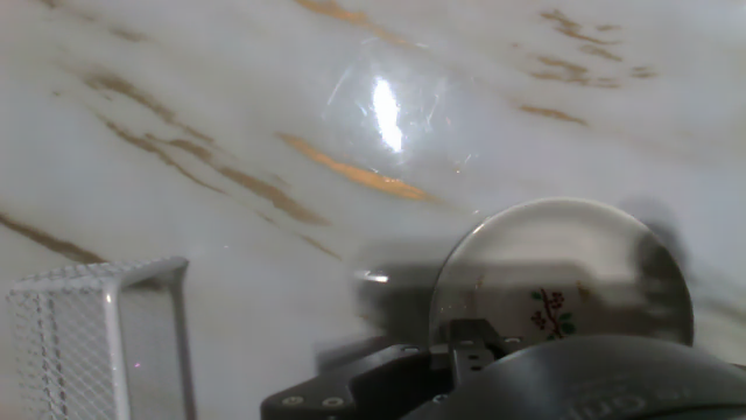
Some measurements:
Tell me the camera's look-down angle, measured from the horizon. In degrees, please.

88

